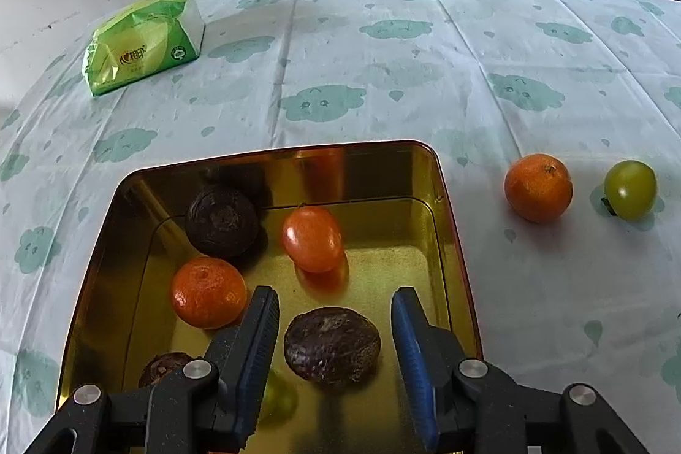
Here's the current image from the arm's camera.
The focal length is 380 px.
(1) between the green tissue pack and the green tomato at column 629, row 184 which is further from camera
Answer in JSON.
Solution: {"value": "green tissue pack"}
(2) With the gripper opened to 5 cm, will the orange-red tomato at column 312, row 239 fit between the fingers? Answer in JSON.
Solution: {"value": true}
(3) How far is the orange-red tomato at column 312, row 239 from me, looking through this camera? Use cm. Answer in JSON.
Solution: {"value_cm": 18.1}
